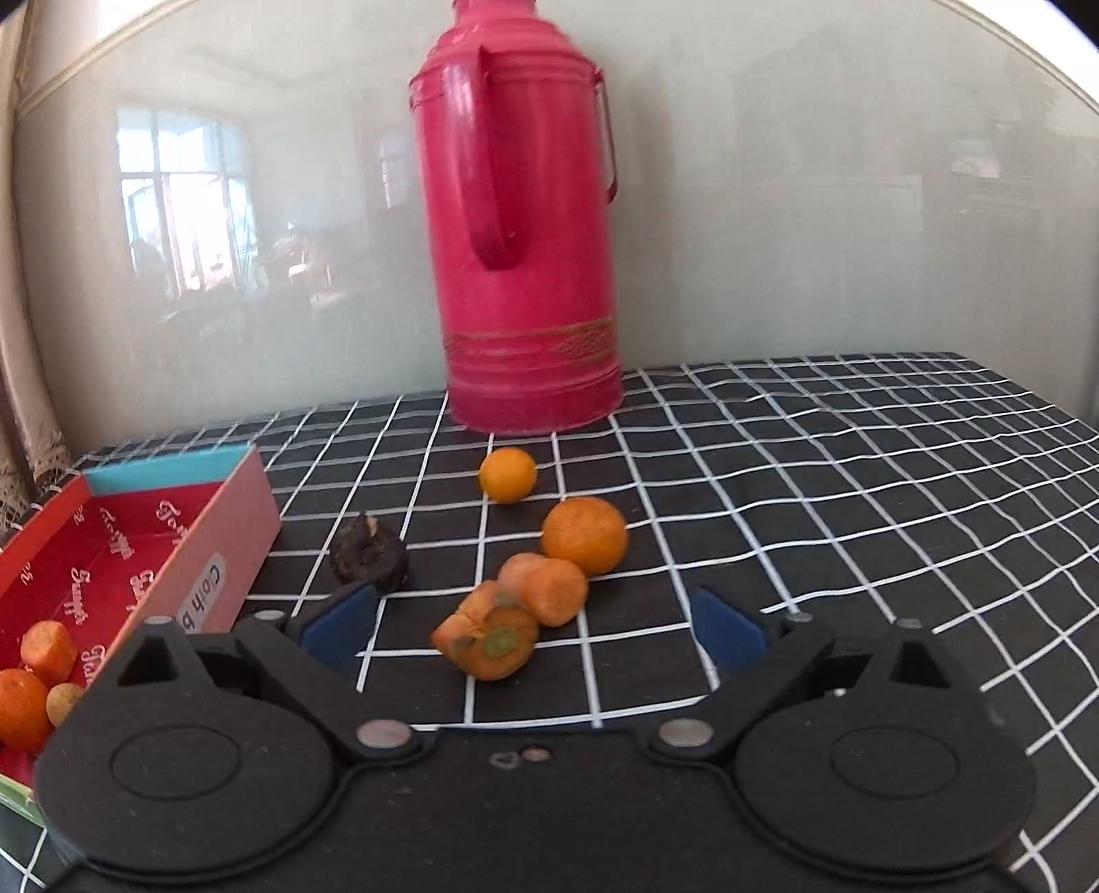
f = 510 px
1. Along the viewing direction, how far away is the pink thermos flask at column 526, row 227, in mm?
Approximately 310 millimeters.
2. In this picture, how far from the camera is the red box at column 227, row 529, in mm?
Approximately 220 millimeters.
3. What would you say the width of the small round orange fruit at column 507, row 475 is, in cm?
Approximately 3.4 centimeters.
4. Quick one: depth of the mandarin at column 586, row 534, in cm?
Approximately 21.8 centimeters.
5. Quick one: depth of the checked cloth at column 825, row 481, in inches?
Approximately 11.0 inches.
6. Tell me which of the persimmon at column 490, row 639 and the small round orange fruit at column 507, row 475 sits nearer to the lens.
The persimmon.
